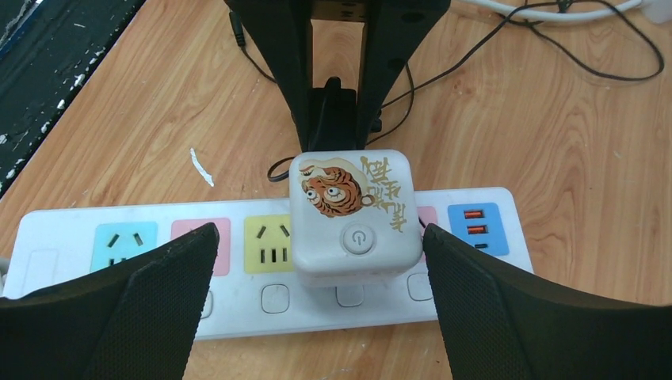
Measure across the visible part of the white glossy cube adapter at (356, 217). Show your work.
Real span ≈ 5.5 cm
Edge pixels: (291, 220), (417, 215)
Span in the image = sqrt((417 - 291)^2 + (220 - 215)^2) = 126 px
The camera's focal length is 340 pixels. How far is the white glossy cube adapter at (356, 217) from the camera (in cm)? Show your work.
Depth = focal length * real span / span in the image = 340 * 5.5 / 126 = 14.8 cm
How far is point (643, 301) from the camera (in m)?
0.238
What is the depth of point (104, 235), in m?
0.195
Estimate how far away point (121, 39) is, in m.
0.270
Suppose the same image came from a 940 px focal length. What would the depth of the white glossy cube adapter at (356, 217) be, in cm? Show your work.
Depth = focal length * real span / span in the image = 940 * 5.5 / 126 = 41.0 cm
